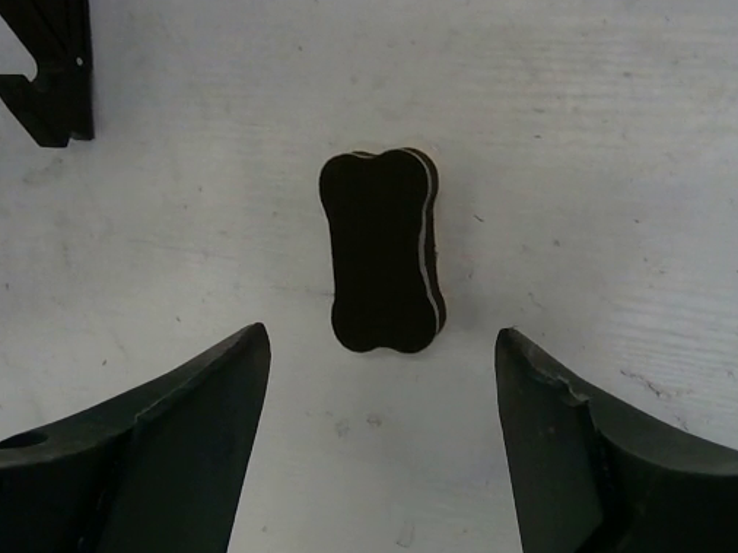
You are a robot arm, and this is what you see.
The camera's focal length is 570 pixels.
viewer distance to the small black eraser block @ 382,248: 19.8cm
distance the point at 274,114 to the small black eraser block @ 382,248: 6.9cm
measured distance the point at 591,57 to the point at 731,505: 16.7cm
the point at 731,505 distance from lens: 4.4cm
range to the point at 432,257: 20.4cm
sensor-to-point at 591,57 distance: 17.9cm
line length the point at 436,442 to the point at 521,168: 11.0cm
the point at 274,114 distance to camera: 22.0cm
